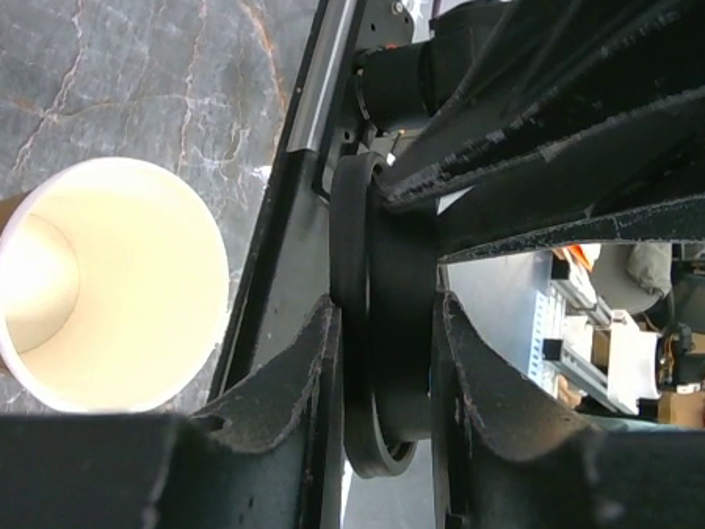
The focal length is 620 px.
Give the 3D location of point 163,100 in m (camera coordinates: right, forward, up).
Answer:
(-0.102, 0.337, 0.089)

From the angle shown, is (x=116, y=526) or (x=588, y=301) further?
(x=588, y=301)

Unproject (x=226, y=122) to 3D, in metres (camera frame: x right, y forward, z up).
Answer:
(-0.076, 0.372, 0.086)

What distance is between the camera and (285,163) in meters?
0.42

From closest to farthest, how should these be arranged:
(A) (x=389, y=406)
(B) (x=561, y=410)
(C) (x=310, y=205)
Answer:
(B) (x=561, y=410), (A) (x=389, y=406), (C) (x=310, y=205)

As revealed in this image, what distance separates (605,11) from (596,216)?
4.1cm

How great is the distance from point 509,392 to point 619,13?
0.219ft

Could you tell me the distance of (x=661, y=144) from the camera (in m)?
0.12

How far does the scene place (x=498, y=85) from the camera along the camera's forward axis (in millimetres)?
124

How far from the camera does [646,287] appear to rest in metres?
1.57

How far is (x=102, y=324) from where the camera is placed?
0.28m

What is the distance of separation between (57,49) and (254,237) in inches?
6.18

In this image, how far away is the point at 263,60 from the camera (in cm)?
39.8

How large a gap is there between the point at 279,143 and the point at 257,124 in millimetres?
25

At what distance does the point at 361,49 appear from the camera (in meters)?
0.47

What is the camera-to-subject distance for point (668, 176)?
11.6 centimetres

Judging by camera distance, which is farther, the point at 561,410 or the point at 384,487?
the point at 384,487

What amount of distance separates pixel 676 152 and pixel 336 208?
0.245ft

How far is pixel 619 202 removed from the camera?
121 millimetres

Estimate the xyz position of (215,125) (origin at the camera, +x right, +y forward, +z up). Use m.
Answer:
(-0.081, 0.365, 0.082)

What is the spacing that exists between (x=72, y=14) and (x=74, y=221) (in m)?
0.10

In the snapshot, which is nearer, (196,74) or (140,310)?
(140,310)

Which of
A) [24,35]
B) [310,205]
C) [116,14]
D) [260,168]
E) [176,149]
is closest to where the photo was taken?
[24,35]
